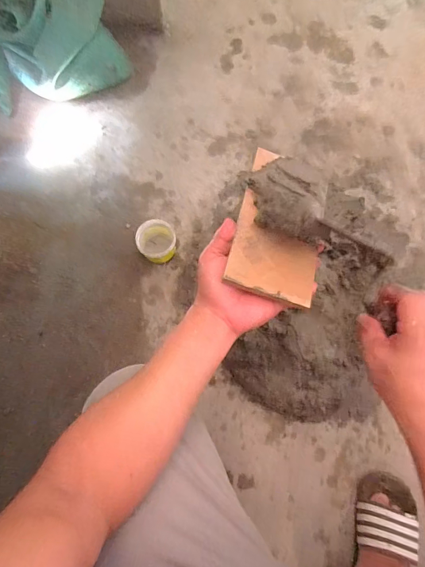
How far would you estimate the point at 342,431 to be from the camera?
0.686m

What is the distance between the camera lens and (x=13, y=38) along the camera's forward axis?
0.753m

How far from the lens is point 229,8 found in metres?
0.941

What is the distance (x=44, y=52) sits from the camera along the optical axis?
761mm

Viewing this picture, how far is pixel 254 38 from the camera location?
3.096 ft

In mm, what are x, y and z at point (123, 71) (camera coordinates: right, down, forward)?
(-220, -523, 901)

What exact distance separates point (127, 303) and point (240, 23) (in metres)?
0.783

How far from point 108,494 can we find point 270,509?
0.468m

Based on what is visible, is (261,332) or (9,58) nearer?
(261,332)

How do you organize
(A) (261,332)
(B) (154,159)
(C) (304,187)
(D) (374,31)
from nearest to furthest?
(C) (304,187), (A) (261,332), (B) (154,159), (D) (374,31)

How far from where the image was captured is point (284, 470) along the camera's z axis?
66.6 centimetres

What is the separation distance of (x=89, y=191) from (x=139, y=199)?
119 millimetres

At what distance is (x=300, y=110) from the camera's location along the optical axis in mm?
881

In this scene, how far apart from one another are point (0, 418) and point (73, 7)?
2.793 feet

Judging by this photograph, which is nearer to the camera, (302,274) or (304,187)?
(302,274)

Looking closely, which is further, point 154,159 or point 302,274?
point 154,159

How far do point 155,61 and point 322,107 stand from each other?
43.0 cm

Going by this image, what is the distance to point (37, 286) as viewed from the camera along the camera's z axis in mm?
777

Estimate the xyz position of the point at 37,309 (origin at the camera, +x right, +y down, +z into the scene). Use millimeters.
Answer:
(-379, 58, 760)

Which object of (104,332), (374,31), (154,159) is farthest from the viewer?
(374,31)

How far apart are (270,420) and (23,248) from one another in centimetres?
65.8

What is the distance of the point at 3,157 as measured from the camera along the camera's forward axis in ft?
2.836

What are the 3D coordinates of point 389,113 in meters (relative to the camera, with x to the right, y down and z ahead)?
(0.428, -0.409, 0.876)
